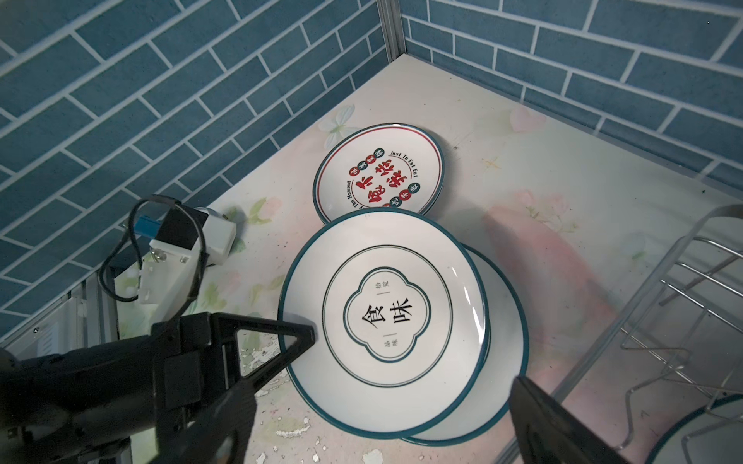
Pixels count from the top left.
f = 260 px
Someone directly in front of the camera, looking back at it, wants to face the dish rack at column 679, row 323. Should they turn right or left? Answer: left
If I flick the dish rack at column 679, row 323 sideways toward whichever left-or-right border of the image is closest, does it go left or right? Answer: right
